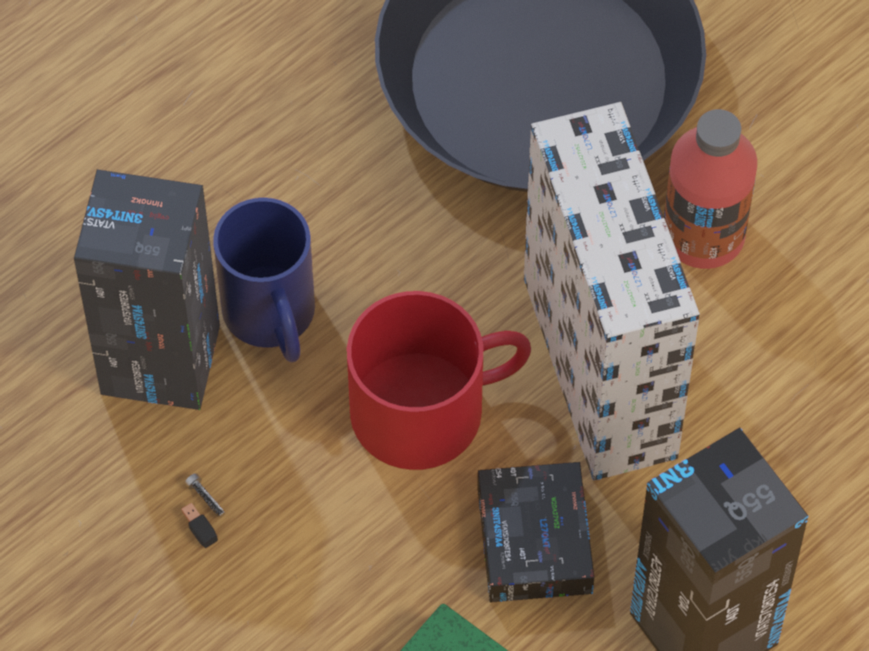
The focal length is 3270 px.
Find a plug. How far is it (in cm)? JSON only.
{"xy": [199, 526], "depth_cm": 221.8}
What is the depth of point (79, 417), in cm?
227.1
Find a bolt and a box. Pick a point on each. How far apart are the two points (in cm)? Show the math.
Bolt: pixel (204, 493), depth ≈ 223.3 cm
Box: pixel (717, 552), depth ≈ 199.5 cm
Gap in the image plane ≈ 33.1 cm
Depth gap = 223.3 − 199.5 = 23.8 cm
Straight-line distance = √(gap in the image plane² + depth gap²) = √(33.1² + 23.8²) = 40.8 cm
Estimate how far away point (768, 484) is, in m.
2.017
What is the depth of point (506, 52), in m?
2.409
